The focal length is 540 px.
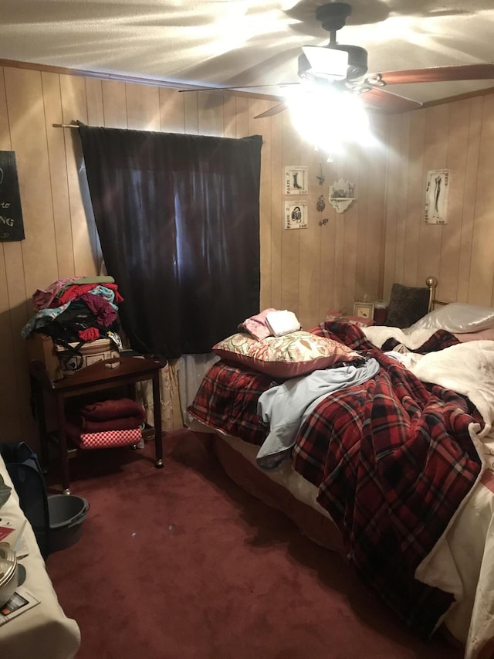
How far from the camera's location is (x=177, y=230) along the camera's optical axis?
3.54m

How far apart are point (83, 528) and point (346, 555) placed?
129cm

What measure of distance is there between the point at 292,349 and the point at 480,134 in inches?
88.9

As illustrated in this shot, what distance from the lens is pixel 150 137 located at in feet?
11.0

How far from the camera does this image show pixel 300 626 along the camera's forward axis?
2.03 meters

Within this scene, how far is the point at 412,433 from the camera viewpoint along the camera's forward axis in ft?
6.81

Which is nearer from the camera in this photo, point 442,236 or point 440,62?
point 440,62

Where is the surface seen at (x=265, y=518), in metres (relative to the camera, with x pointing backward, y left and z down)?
(-2.73, -0.10, 0.96)

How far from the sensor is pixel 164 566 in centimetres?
239

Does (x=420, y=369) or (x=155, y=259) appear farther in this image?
(x=155, y=259)

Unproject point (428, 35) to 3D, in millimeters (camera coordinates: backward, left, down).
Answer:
(-2541, -854, -1387)

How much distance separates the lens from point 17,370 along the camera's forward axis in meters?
3.26

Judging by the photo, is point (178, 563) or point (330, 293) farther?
point (330, 293)

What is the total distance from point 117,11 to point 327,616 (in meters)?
2.54

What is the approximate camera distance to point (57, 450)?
3346 millimetres

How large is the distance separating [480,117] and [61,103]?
9.06ft

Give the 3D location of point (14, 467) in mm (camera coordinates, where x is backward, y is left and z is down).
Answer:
(-2264, 978, 577)

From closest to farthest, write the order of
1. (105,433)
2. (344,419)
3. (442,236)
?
(344,419) < (105,433) < (442,236)

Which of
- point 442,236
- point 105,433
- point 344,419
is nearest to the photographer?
point 344,419

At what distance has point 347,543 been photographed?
2.14 meters

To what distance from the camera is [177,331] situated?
3639mm

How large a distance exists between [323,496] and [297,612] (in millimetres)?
448

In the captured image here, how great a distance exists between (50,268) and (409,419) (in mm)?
2266
